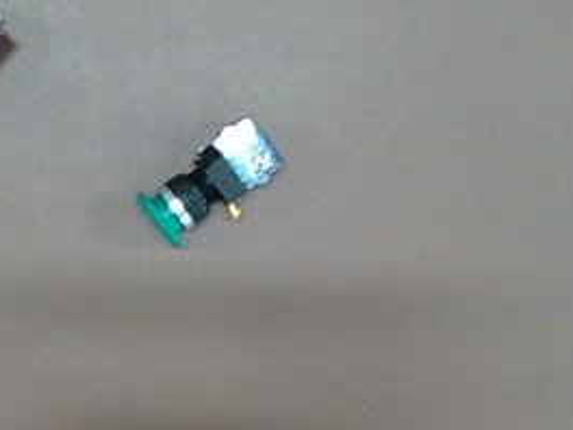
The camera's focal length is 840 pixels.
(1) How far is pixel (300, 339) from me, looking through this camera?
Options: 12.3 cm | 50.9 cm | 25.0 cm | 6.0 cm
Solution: 50.9 cm
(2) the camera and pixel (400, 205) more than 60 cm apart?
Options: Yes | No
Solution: No
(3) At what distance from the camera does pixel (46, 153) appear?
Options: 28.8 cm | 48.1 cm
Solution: 48.1 cm
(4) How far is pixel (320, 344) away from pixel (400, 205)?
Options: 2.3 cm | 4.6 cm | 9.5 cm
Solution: 9.5 cm
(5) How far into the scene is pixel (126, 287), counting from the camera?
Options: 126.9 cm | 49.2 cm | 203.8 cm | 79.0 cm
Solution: 49.2 cm
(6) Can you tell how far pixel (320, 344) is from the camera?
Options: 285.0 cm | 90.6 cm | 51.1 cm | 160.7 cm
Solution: 51.1 cm
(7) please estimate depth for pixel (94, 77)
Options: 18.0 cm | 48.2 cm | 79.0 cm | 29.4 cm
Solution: 48.2 cm
